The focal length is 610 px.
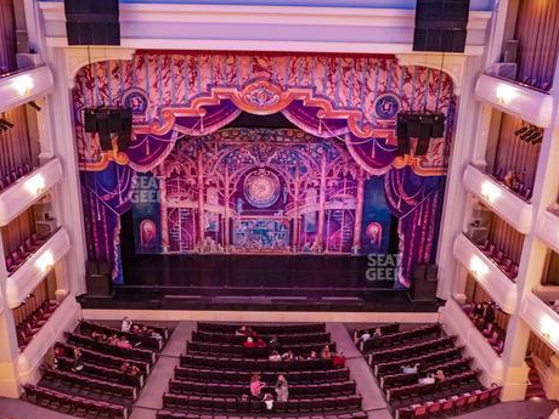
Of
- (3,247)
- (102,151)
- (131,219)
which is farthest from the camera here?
(131,219)

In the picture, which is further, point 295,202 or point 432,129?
point 295,202

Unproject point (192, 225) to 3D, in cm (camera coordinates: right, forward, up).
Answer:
(-271, 1894, -49)

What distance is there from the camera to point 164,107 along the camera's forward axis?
1532 centimetres

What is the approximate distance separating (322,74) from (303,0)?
6.25ft

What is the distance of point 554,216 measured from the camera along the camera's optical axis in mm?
12107

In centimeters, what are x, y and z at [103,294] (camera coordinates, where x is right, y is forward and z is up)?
(-484, 1669, -234)

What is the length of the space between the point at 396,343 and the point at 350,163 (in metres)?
5.65

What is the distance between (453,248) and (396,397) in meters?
4.67

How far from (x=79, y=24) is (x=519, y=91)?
944cm

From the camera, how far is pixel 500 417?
1322 cm

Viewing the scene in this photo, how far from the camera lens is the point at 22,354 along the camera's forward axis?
1338 centimetres

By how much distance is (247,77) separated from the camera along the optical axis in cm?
1515

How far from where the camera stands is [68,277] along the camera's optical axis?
16.3 m

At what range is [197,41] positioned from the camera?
14128mm

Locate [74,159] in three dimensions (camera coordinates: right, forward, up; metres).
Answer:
(-5.30, 15.69, 1.29)

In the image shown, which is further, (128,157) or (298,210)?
(298,210)

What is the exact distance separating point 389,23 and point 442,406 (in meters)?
8.69

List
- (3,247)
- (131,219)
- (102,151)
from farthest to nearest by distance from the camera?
1. (131,219)
2. (102,151)
3. (3,247)

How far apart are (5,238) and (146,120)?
441 cm

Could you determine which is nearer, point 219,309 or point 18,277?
point 18,277

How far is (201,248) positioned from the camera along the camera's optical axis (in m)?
19.2

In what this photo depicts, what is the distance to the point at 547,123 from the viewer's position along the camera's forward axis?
1194cm
